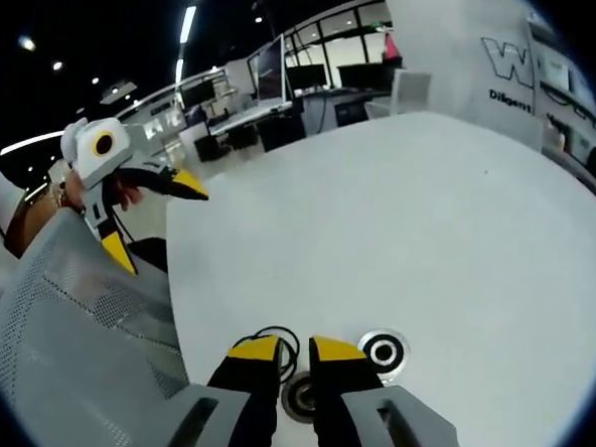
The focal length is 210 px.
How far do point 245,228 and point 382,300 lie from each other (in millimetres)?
212

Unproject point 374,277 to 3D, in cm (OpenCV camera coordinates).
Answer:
(7.6, 5.3, 19.7)

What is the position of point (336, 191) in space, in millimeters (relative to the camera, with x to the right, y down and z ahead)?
(62, -51, 336)

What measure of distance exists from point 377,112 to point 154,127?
16.592 ft

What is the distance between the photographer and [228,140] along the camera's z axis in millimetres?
3449

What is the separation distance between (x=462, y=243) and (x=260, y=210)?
11.58 inches

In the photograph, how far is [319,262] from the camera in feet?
0.749

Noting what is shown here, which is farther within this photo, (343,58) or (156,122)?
(156,122)

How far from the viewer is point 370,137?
54.0 cm

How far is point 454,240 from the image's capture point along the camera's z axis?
0.208 m

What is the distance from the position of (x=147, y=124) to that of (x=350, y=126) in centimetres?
545.0

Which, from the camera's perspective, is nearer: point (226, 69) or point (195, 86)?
point (195, 86)

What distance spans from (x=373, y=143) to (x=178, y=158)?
170.96 inches

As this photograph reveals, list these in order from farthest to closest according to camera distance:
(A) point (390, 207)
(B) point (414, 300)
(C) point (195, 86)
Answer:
(C) point (195, 86), (A) point (390, 207), (B) point (414, 300)

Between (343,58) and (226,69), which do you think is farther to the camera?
(226,69)

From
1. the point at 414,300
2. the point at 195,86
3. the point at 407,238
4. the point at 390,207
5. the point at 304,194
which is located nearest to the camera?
the point at 414,300

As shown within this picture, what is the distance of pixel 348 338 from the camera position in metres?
0.154

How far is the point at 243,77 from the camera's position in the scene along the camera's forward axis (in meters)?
4.113

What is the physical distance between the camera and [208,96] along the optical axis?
286.1 cm

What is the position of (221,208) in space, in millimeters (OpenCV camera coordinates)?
(-137, -27, 367)

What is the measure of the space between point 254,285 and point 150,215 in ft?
8.502

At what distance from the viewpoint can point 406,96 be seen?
1239 millimetres

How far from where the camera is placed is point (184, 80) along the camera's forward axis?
3829 mm
